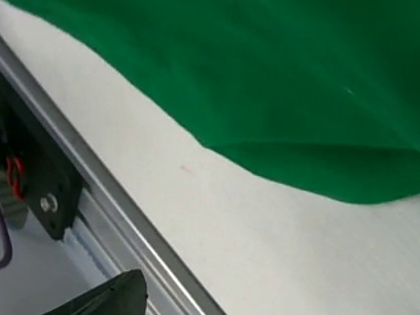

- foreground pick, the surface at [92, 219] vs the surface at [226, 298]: the surface at [226, 298]
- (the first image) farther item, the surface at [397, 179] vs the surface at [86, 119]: the surface at [86, 119]
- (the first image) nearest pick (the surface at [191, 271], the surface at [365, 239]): the surface at [365, 239]
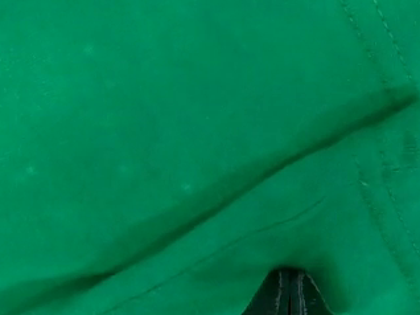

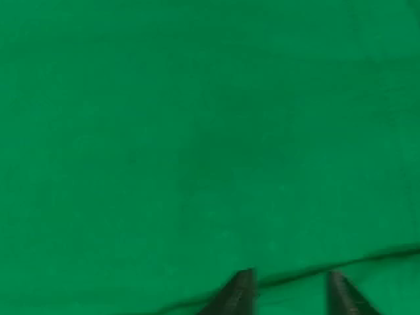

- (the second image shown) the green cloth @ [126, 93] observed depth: 0.122 metres
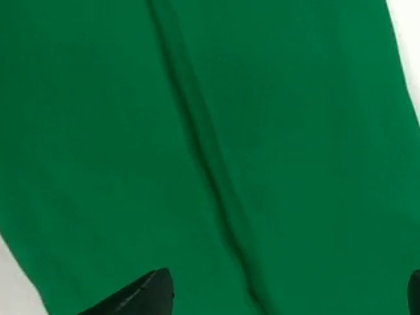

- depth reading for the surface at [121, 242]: 0.290 metres
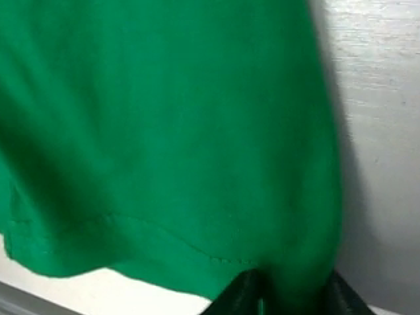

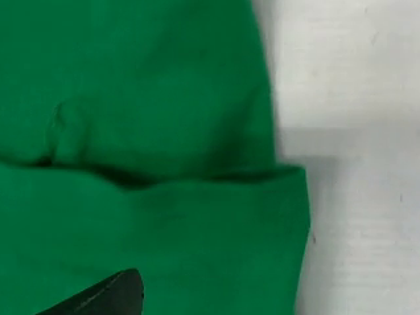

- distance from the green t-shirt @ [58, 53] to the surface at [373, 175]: 0.143 metres
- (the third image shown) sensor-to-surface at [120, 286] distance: 0.249 metres
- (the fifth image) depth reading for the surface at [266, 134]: 0.118 metres
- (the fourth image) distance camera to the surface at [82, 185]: 0.287 metres
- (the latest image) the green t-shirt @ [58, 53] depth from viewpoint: 0.239 metres
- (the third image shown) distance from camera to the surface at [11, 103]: 0.225 metres
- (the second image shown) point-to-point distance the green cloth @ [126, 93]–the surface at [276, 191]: 0.042 metres
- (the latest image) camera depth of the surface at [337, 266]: 0.221 metres
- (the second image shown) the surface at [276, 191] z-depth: 0.129 metres
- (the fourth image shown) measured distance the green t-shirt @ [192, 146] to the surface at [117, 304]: 0.163 metres
